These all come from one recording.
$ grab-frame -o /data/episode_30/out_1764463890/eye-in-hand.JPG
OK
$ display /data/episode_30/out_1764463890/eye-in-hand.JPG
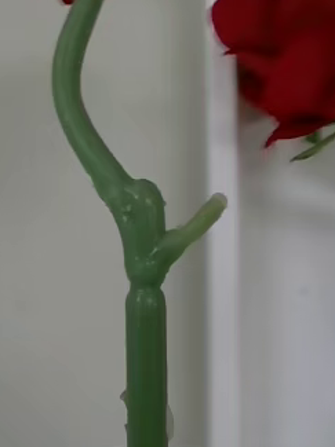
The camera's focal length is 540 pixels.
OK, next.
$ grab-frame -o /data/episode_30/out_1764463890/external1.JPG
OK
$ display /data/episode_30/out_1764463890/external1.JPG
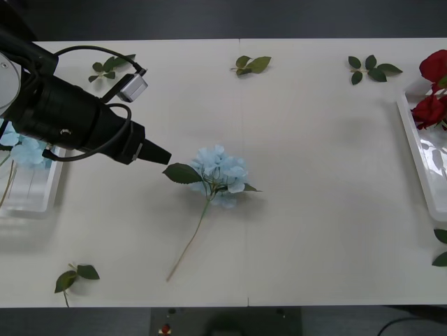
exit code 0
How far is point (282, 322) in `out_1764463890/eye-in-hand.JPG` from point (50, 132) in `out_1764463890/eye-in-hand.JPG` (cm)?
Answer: 16.2 cm
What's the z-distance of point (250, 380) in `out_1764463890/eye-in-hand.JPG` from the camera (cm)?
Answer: 28.2 cm
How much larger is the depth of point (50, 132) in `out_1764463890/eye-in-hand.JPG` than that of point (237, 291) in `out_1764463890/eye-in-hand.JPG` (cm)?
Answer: 4.5 cm
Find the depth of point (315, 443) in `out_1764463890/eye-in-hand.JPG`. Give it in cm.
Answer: 27.6 cm
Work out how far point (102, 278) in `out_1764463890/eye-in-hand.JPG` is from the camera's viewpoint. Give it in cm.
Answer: 30.0 cm
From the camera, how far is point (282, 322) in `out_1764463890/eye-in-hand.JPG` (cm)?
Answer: 27.7 cm
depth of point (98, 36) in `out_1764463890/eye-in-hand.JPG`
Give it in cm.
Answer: 29.5 cm
